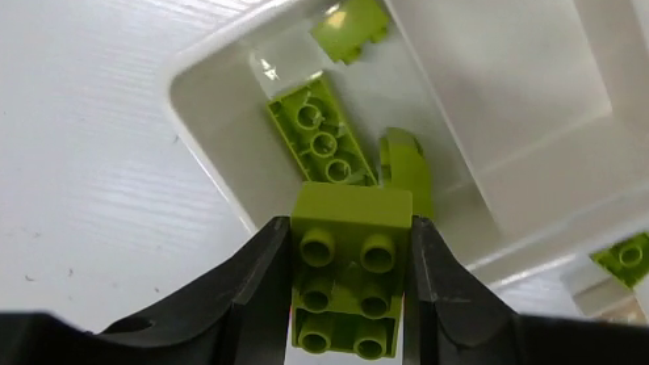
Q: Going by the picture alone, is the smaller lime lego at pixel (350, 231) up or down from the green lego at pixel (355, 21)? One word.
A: down
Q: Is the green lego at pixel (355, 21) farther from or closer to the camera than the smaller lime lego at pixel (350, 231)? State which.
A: farther
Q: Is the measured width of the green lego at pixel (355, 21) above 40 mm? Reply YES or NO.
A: NO
